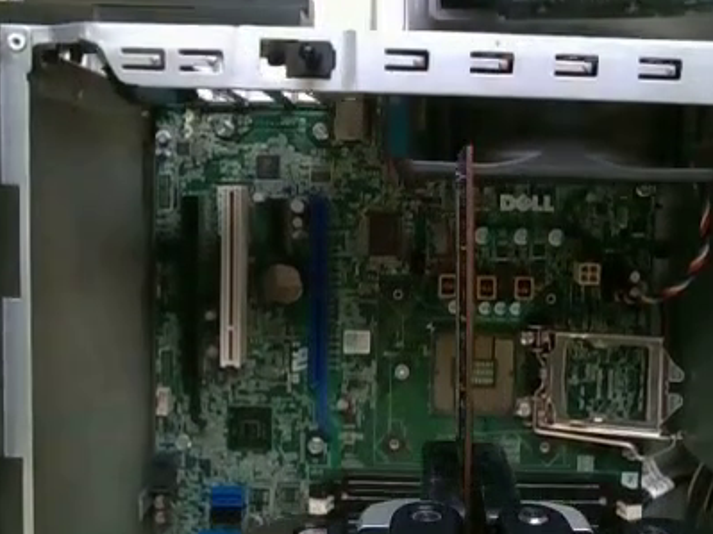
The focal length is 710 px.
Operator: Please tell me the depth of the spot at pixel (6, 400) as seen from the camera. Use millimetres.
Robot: 206 millimetres
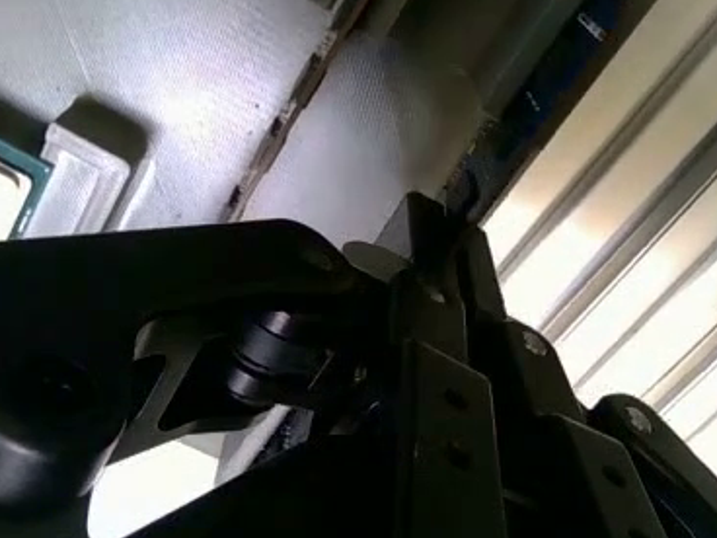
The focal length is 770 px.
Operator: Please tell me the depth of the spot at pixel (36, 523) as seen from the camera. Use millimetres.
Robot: 72 millimetres
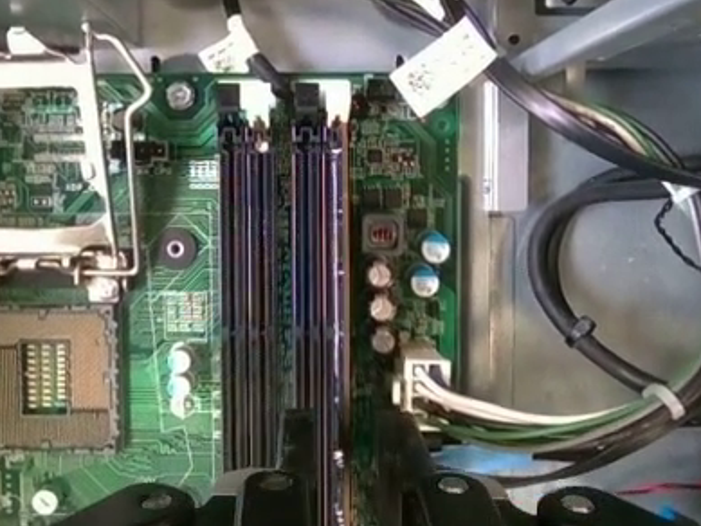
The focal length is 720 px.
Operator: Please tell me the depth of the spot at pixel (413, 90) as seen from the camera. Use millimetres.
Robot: 172 millimetres
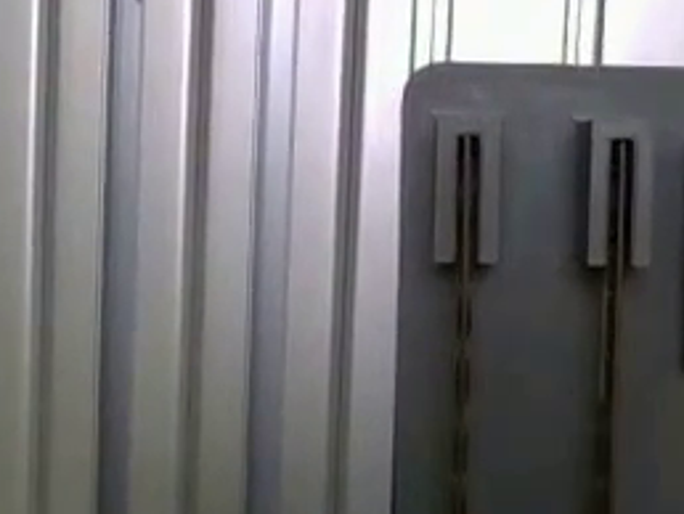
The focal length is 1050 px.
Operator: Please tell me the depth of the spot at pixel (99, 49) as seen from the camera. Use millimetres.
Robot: 278 millimetres
